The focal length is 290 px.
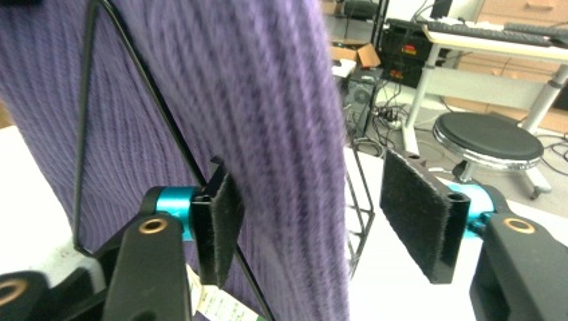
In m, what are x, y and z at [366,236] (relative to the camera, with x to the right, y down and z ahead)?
(0.070, 0.065, 0.246)

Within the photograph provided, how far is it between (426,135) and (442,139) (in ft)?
3.169

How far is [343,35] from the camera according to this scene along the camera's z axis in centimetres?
291.6

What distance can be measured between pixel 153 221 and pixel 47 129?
0.396ft

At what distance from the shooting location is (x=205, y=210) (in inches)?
2.79

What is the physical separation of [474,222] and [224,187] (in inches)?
2.50

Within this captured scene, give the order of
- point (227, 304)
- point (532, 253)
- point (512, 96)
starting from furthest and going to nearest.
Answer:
1. point (512, 96)
2. point (227, 304)
3. point (532, 253)

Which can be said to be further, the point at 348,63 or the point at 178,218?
the point at 348,63

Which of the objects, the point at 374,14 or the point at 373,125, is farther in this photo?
the point at 374,14

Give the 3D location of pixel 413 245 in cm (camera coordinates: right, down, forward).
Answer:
(3.8, 2.5, 8.5)

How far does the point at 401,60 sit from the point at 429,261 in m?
2.730

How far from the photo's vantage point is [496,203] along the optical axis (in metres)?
0.074

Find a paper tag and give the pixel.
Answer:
(219, 304)

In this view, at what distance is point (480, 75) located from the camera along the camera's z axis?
1.507 metres

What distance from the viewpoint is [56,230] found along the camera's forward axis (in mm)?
228

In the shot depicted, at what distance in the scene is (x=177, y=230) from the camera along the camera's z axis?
63 millimetres

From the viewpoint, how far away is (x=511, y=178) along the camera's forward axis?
1.561 m

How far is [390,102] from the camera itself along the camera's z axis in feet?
7.243
